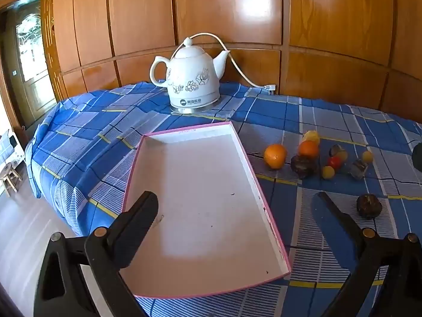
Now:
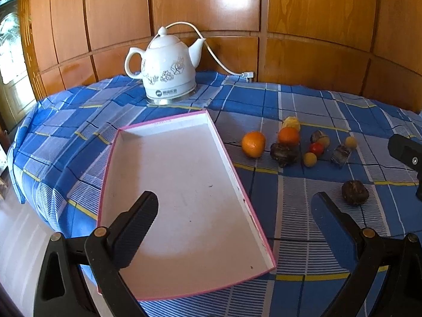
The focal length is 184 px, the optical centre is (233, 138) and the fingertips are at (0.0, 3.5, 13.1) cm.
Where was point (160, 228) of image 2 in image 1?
[180, 232]
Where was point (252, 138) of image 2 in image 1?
[273, 150]
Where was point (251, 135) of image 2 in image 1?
[273, 147]
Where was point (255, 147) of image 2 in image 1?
[276, 158]
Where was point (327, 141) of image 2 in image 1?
[345, 155]
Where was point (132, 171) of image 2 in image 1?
[156, 176]
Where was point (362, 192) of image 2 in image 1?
[375, 205]
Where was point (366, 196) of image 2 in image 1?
[380, 210]
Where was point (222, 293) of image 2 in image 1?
[237, 295]
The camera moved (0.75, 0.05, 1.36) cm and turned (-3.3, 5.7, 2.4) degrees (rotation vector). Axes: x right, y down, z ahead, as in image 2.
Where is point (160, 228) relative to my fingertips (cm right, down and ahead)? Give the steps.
Match in image 1: (180, 232)
Lens distortion: too large to triangulate
Estimated depth ≈ 19.5 cm
Right of the camera ≈ -9.1 cm
Down from the camera ≈ 11.2 cm
From the fingertips = (right, down, depth) − fingertips = (-9.1, 11.2, 19.5) − (0.0, 3.5, 13.1) = (-9.1, 7.7, 6.4) cm
If I closed now, would that point be between the fingertips? no
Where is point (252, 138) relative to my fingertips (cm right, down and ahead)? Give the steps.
Match in image 1: (273, 150)
Lens distortion: small
With the camera's turn undone = (273, 150) rotated by (3.3, -5.7, -2.4) degrees = (254, 138)
Disparity in x = 254 − 252 = 2 px, too small to triangulate
Estimated depth ≈ 28.6 cm
Right of the camera ≈ 2.8 cm
Down from the camera ≈ 0.0 cm
From the fingertips = (right, down, depth) − fingertips = (2.8, 0.0, 28.6) − (0.0, 3.5, 13.1) = (2.8, -3.5, 15.5) cm
If I closed now, would that point be between the fingertips? no
